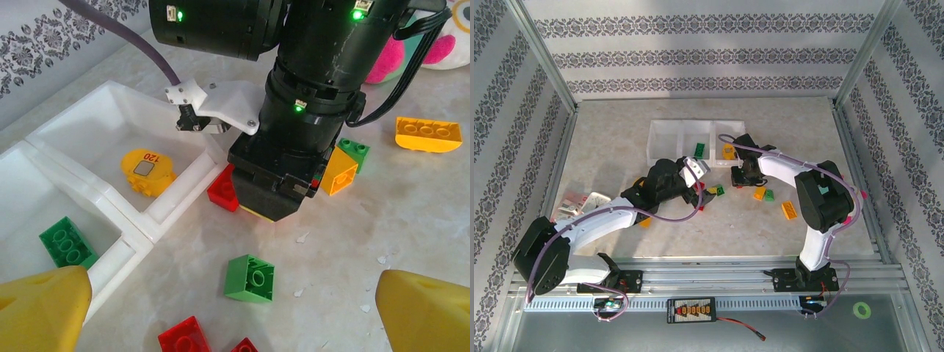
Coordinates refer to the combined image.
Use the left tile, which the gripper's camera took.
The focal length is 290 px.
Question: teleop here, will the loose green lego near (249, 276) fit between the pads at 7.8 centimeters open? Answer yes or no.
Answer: Yes

